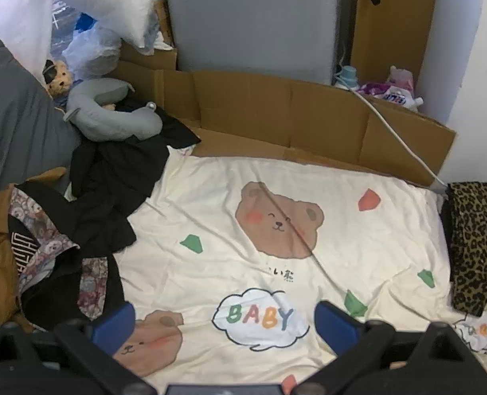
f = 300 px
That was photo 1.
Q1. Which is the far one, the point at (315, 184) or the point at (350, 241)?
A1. The point at (315, 184)

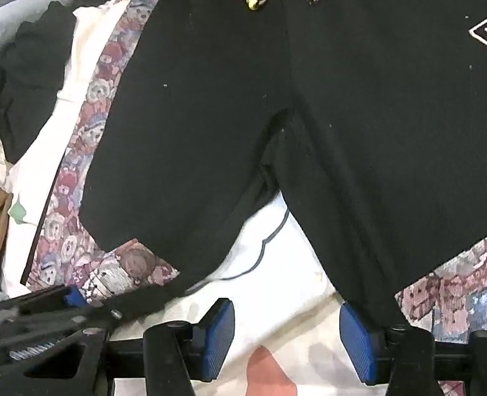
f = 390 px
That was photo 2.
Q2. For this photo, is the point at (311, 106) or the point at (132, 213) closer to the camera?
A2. The point at (311, 106)

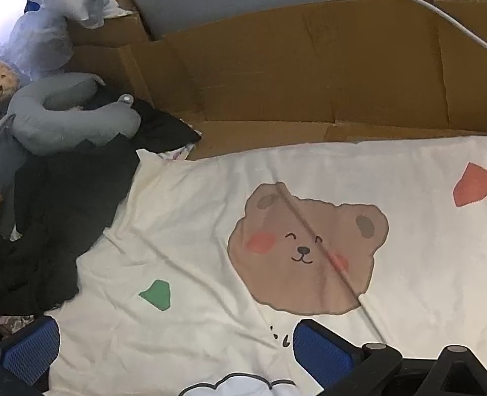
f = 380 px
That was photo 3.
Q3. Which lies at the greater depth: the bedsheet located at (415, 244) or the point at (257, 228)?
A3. The point at (257, 228)

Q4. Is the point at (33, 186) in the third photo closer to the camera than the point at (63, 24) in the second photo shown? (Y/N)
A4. N

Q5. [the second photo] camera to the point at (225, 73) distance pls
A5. 13.6 in

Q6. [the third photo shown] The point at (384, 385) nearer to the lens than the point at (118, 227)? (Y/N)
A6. Y

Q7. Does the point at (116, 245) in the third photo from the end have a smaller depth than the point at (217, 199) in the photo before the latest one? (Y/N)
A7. N

